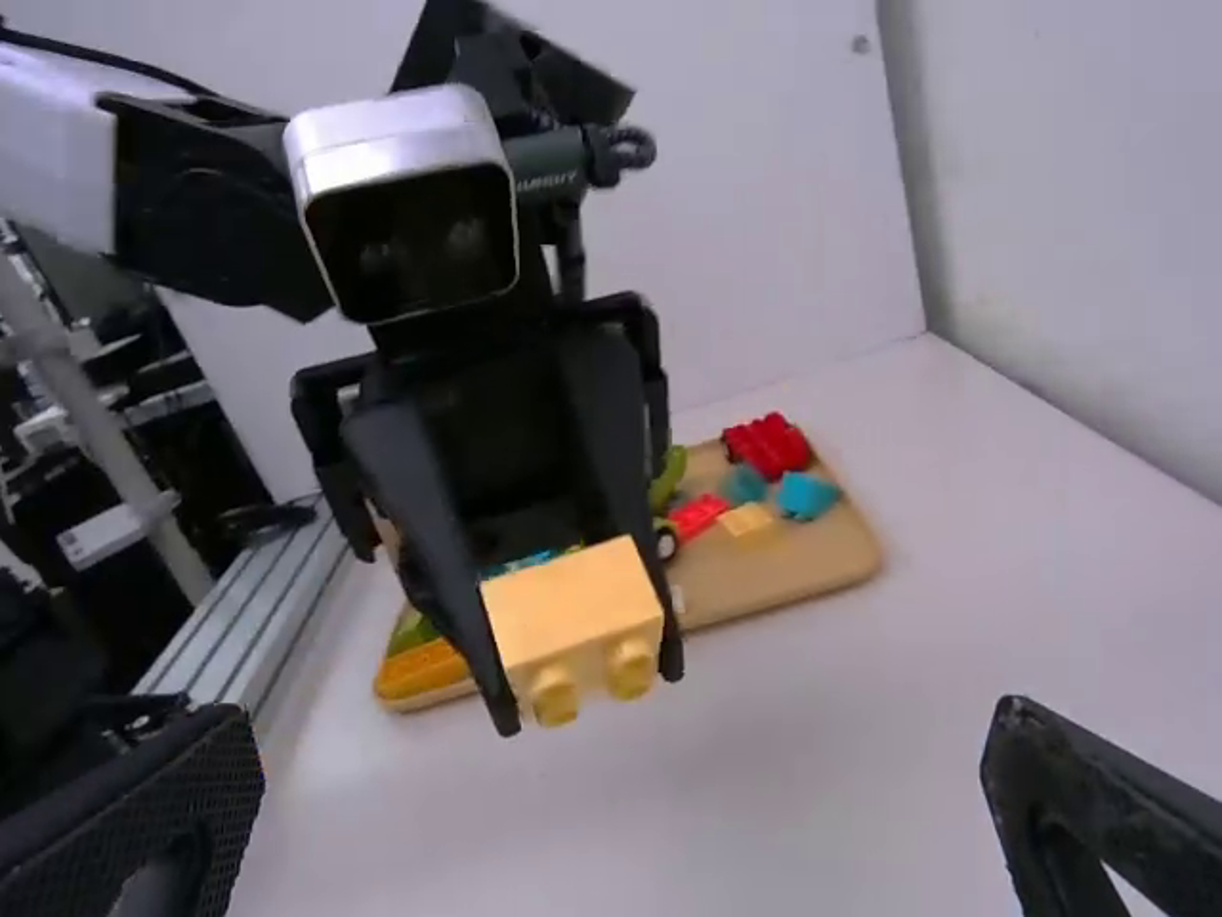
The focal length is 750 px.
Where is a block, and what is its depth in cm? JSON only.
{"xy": [575, 619], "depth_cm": 14.2}
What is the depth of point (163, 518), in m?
1.140
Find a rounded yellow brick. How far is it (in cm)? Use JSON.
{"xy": [631, 660], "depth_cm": 14.2}
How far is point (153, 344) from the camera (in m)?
1.884
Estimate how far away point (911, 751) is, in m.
0.373
